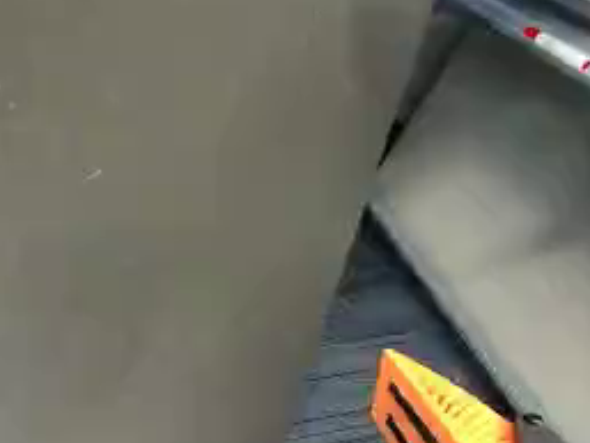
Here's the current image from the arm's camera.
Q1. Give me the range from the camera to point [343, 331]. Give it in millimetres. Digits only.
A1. 1307

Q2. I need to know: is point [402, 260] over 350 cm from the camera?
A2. No.

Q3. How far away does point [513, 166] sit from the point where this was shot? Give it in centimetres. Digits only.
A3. 128.2

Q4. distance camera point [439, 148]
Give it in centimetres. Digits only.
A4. 148.1

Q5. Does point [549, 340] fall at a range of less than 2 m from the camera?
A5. Yes.

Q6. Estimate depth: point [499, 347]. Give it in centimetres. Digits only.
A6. 129.2

